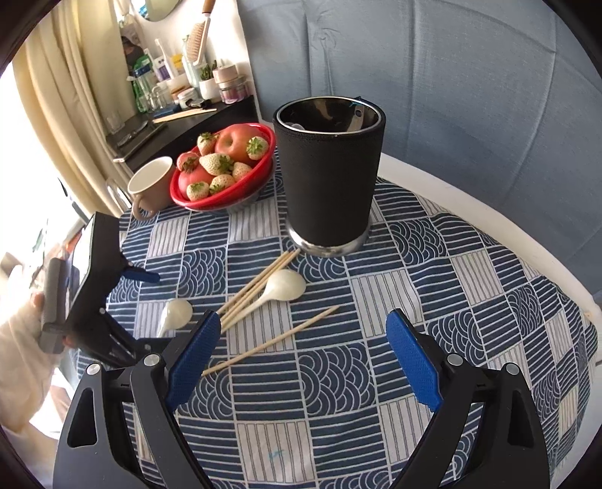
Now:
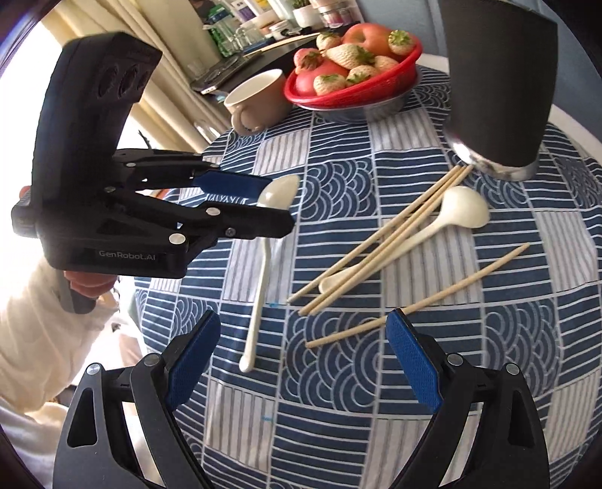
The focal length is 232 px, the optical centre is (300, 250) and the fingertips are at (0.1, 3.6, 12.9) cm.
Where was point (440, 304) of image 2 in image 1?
[265, 351]
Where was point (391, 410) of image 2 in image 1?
[244, 418]
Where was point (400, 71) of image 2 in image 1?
[252, 176]
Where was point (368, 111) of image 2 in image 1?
[228, 208]
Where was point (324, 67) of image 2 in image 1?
[197, 172]
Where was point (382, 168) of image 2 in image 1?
[231, 257]
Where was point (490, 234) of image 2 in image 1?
[304, 302]
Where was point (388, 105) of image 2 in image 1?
[244, 201]
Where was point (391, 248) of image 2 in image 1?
[232, 316]
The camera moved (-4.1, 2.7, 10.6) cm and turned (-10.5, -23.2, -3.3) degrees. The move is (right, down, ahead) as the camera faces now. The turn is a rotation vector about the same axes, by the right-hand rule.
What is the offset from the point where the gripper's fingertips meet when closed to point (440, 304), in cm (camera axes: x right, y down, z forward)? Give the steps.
Match in image 1: (265, 351)
Lens distortion: too large to triangulate
Depth ≈ 13.3 cm
Right of the camera ≈ 9.5 cm
Down from the camera ≈ 3.7 cm
Offset = (right, down, depth) - fingertips = (9.5, 3.7, 13.3) - (0.1, 3.6, 12.9) = (9.4, 0.1, 0.4) cm
Between the fingers? no
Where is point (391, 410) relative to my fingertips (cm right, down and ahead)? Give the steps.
Match in image 1: (244, 418)
Lens distortion: too large to triangulate
Depth ≈ 11.6 cm
Right of the camera ≈ 5.9 cm
Down from the camera ≈ 10.5 cm
Offset = (right, down, depth) - fingertips = (5.9, 10.5, 11.6) - (0.1, 3.6, 12.9) = (5.8, 6.9, -1.3) cm
Between the fingers? no
